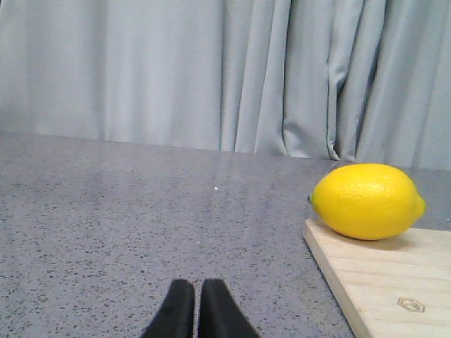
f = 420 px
the lemon width, estimated	7 cm
